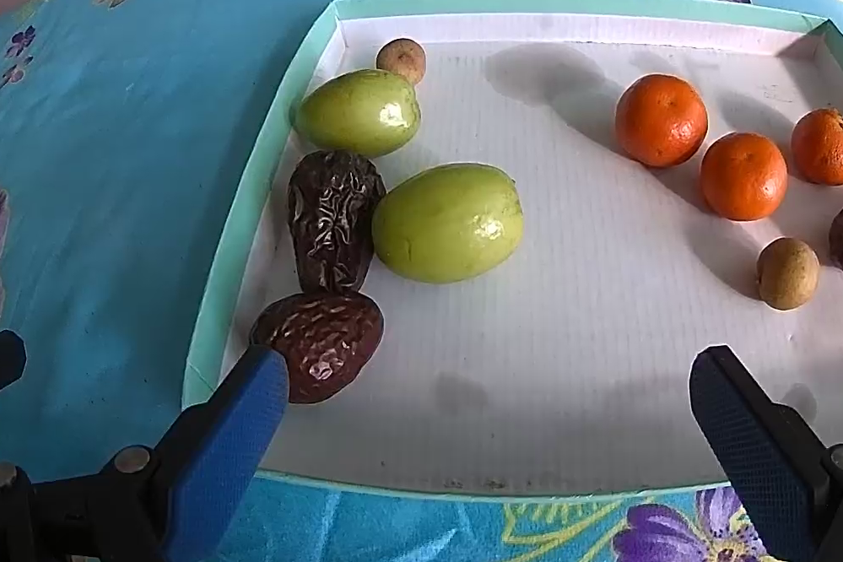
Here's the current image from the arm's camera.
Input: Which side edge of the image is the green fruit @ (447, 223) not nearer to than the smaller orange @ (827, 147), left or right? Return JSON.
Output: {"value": "right"}
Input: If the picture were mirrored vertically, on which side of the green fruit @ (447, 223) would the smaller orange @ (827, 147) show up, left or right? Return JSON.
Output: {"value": "right"}
